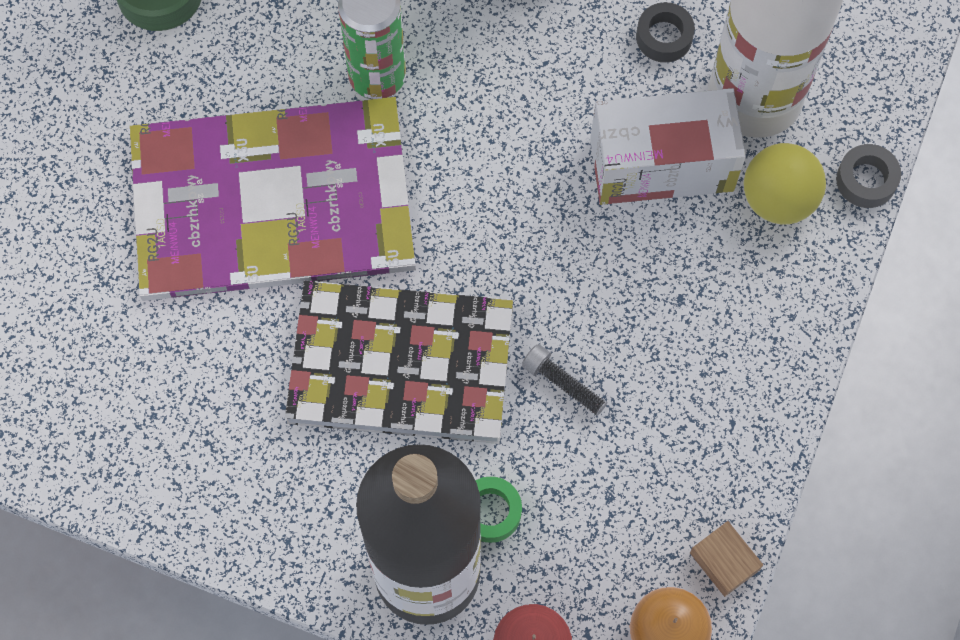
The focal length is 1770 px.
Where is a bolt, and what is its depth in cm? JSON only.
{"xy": [561, 379], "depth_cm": 150.6}
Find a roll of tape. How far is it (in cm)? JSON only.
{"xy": [512, 502], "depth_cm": 147.0}
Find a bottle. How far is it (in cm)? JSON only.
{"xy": [422, 532], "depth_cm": 121.2}
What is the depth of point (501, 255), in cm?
156.5
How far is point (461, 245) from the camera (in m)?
1.568
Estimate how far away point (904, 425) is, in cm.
219.5
